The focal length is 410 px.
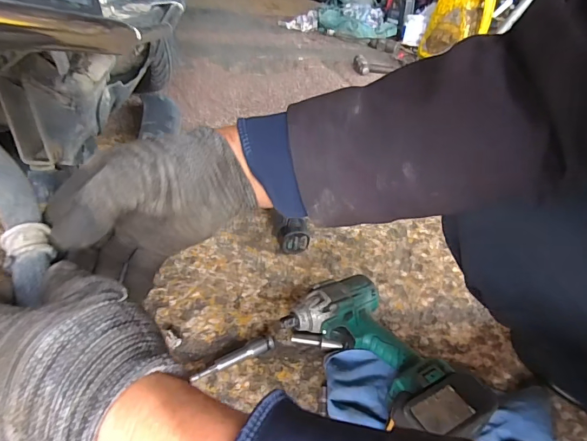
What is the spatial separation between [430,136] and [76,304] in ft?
0.683

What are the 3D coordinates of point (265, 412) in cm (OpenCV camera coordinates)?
(-1.1, 7.4, 15.9)

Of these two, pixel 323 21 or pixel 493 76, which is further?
pixel 323 21

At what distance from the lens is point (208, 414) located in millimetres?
156

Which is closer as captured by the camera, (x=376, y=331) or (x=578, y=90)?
(x=578, y=90)

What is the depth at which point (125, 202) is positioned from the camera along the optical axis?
0.752 ft

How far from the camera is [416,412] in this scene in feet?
1.338

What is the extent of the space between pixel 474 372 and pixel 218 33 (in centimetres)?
152.5

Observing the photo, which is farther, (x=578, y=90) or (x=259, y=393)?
(x=259, y=393)

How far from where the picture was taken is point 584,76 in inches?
8.06

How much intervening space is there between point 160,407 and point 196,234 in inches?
5.80

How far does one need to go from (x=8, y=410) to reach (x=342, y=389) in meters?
0.383

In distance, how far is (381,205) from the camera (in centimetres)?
27.4

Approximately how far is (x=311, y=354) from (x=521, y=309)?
11.34 inches

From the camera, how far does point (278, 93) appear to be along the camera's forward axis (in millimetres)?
1266

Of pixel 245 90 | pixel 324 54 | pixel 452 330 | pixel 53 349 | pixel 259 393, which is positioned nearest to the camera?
pixel 53 349

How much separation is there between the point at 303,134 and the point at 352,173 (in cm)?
3.9

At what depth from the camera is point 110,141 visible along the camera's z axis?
0.911m

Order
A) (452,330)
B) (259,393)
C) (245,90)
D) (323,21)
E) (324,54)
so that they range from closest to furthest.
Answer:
(259,393) → (452,330) → (245,90) → (324,54) → (323,21)

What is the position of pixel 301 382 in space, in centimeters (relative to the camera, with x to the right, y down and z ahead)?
(1.0, 20.0, 50.8)

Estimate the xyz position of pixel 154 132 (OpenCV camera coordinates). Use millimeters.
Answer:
(-303, -192, 886)

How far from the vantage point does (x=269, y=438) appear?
14.8 centimetres

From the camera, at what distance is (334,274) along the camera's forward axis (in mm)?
653
